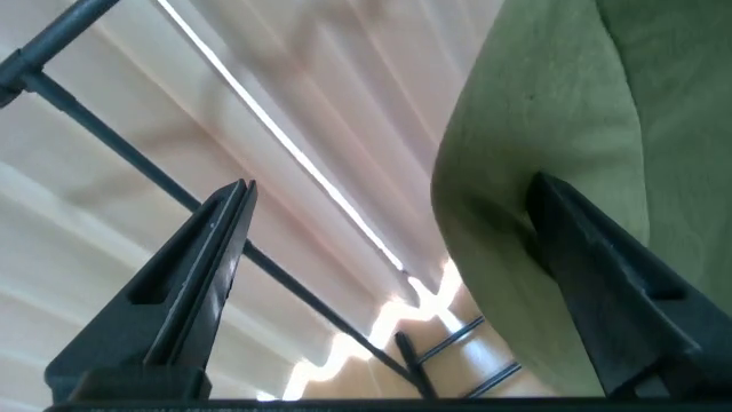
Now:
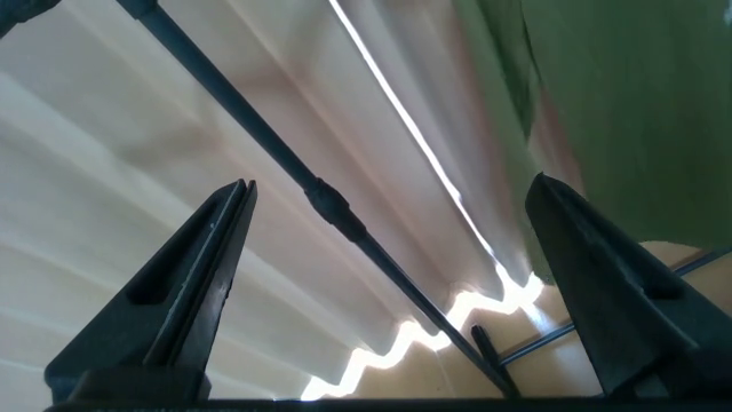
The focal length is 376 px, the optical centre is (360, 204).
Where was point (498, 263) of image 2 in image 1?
[410, 276]
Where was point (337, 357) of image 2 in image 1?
[281, 372]
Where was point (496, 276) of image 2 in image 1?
[411, 287]
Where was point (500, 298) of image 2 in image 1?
[417, 305]
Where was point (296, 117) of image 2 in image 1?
[213, 161]
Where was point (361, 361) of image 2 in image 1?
[302, 374]
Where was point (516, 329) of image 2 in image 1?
[433, 333]
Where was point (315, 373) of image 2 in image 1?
[262, 387]
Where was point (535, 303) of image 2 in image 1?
[449, 309]
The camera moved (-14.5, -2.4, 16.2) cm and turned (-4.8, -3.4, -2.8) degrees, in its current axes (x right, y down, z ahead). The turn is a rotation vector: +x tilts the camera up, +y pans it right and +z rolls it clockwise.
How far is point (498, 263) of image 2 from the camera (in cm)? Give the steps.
Match in image 1: (410, 276)
Lens distortion: small
Without the rotation = (410, 276) rotated by (4.8, 3.4, 2.8) degrees = (429, 247)
Shift in x = 429 - 498 = -69 px
Pixels from centre = 429 - 360 = 69 px
Depth = (focal length * move right - pixels from centre * move ahead) / shift = (376 * (-14.5) - 69 * 16.2) / (-69) = (-5452 - 1117.8) / (-69) = -6569.8 / (-69) = 95.2 cm
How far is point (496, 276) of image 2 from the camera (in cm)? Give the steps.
Match in image 1: (411, 287)
Lens distortion: small
Without the rotation = (411, 287) rotated by (4.8, 3.4, 2.8) degrees = (430, 258)
Shift in x = 430 - 496 = -66 px
Pixels from centre = 430 - 360 = 70 px
Depth = (focal length * move right - pixels from centre * move ahead) / shift = (376 * (-14.5) - 70 * 16.2) / (-66) = (-5452 - 1134) / (-66) = -6586 / (-66) = 99.8 cm
